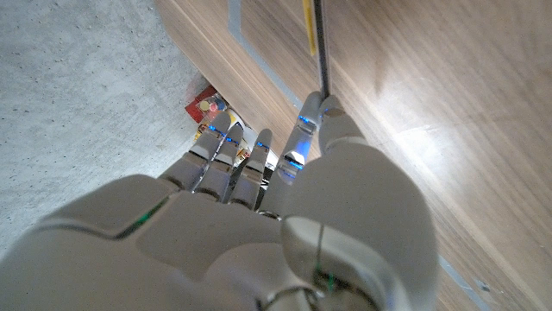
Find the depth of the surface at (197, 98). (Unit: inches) 30 in.
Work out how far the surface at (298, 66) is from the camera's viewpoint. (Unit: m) 0.20 m.
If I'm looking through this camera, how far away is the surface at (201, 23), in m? 0.30 m.
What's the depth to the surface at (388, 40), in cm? 12 cm.
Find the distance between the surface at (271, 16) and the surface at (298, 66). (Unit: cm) 5 cm.
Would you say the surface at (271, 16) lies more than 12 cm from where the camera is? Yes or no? Yes.
